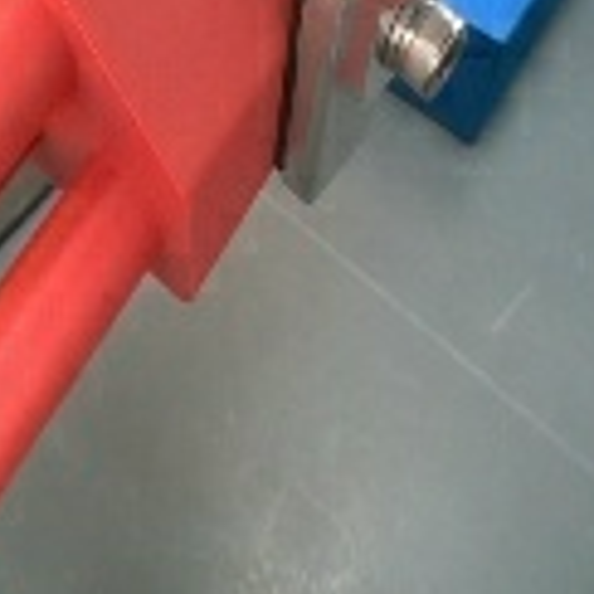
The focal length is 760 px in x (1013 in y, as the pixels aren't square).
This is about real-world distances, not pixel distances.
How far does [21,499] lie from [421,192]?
20.3 cm

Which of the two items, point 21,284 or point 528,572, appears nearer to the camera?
point 21,284

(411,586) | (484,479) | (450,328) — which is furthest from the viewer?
(450,328)

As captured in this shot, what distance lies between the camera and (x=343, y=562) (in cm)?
28.6

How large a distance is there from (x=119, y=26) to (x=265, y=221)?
24.6 cm

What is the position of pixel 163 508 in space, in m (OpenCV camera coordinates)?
(-0.050, 0.059, 0.285)

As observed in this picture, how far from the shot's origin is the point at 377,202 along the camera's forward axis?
14.11 inches

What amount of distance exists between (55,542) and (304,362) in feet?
0.362

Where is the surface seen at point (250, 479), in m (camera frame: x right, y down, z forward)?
(-0.018, 0.051, 0.294)

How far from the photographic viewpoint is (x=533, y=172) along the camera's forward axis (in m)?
0.375

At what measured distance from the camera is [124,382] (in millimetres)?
305

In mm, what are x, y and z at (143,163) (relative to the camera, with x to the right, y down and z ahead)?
(-22, -14, 107)

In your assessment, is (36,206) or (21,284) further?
(36,206)

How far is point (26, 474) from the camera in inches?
11.14

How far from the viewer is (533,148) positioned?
1.253ft

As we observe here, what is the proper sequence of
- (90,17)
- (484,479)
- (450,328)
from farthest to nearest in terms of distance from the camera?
(450,328) → (484,479) → (90,17)

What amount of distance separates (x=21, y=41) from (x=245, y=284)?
236 mm

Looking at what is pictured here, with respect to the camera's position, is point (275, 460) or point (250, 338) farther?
point (250, 338)

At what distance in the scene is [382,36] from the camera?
114 millimetres

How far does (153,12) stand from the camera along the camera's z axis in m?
0.103

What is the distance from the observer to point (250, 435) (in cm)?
30.2

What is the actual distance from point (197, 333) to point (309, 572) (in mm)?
84

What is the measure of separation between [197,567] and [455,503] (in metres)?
0.096
